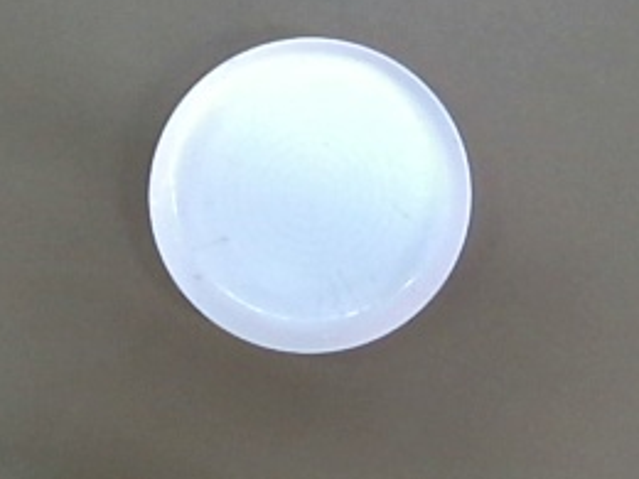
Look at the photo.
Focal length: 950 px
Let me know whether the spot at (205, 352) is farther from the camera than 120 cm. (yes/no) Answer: No
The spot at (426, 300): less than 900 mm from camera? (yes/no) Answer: Yes
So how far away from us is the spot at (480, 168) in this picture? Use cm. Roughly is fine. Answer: 56 cm
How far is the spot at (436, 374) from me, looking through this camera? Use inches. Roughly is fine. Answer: 23 in
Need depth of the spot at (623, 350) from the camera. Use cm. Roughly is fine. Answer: 59 cm
